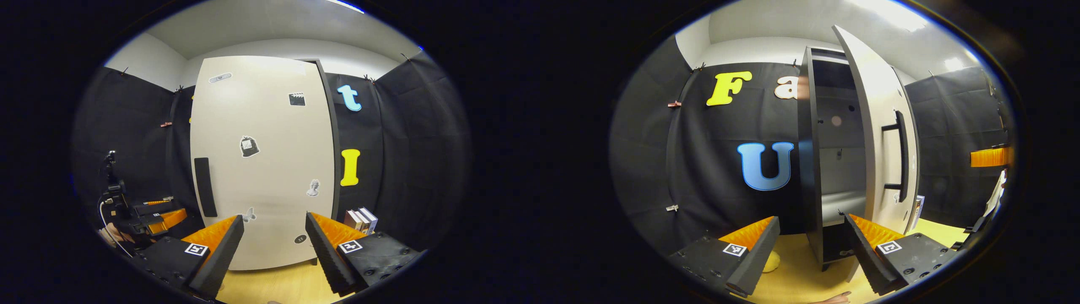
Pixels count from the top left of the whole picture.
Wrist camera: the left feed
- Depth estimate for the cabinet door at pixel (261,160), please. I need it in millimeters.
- 313 mm
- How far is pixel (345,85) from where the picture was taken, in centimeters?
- 90.7 cm
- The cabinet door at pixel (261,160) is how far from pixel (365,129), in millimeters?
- 1010 mm
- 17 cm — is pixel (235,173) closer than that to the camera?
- No
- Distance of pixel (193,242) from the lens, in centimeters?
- 7.2 cm
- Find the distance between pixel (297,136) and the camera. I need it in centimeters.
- 32.7 cm
